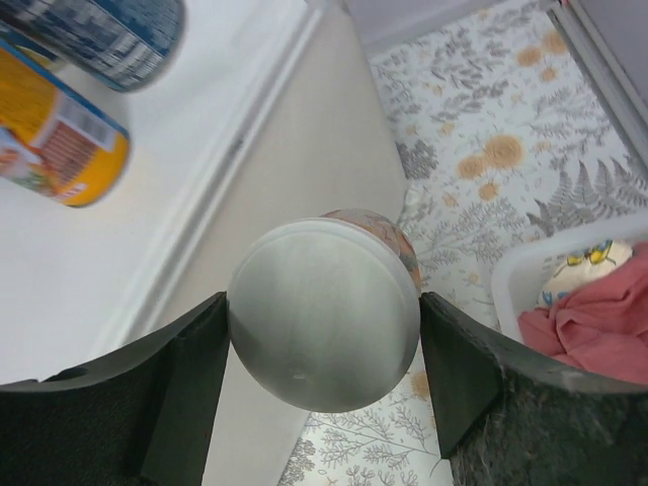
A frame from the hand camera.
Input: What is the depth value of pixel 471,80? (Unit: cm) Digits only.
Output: 52.9
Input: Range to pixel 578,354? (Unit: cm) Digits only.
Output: 27.4
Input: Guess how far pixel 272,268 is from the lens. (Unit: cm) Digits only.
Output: 12.4
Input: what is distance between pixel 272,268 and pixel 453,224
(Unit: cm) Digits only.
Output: 39.1
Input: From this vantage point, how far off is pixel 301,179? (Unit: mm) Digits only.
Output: 261
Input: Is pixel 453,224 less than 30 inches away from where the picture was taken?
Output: Yes
